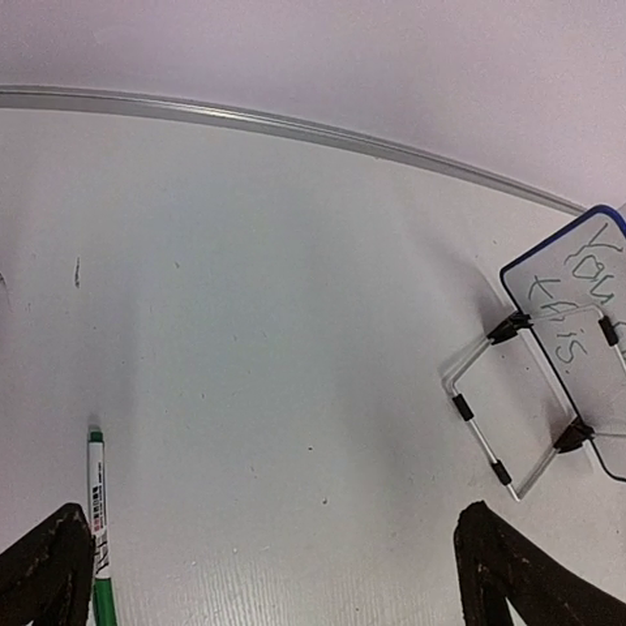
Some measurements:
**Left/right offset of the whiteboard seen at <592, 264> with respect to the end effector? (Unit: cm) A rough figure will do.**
27 centimeters right

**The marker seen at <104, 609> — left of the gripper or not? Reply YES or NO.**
YES

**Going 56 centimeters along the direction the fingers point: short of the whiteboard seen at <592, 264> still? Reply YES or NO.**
NO

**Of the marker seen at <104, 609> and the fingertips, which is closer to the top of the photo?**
the fingertips

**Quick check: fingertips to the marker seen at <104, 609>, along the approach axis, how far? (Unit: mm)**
59 millimeters

